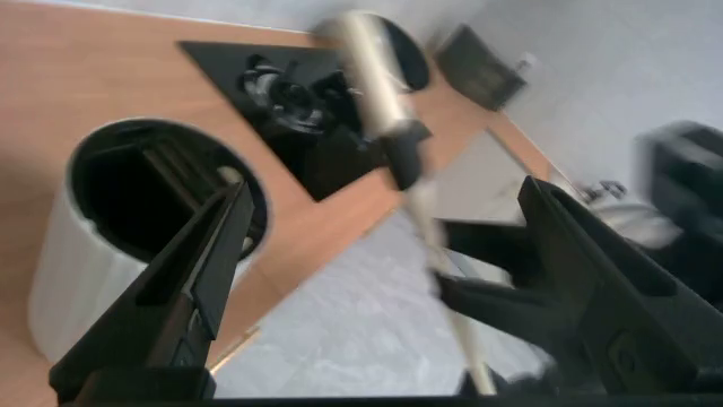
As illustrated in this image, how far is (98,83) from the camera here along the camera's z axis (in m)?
0.52

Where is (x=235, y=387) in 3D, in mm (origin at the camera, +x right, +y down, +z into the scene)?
(-382, 563, 1150)

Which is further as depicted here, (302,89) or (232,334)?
(302,89)

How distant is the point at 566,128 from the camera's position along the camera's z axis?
1.88 meters

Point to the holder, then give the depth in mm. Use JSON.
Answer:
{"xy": [68, 271], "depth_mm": 239}

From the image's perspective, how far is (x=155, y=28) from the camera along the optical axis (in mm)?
691

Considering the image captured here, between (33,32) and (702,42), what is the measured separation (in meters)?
2.21

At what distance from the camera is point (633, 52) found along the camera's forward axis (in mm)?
1667

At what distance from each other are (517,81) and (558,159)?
0.47 metres

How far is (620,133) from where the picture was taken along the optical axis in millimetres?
1770

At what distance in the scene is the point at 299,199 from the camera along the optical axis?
647 millimetres

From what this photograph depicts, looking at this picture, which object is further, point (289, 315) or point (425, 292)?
point (425, 292)

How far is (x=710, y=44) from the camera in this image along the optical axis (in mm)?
1529

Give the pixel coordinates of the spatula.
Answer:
(384,102)

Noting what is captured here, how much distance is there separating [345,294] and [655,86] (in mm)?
1701

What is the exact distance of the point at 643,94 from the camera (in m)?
1.69

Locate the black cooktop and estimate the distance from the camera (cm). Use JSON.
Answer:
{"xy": [282, 91], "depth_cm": 78.9}

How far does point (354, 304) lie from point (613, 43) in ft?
5.58

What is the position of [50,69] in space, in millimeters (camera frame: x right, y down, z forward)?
(-408, -183, 488)

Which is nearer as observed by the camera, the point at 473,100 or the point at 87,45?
the point at 87,45
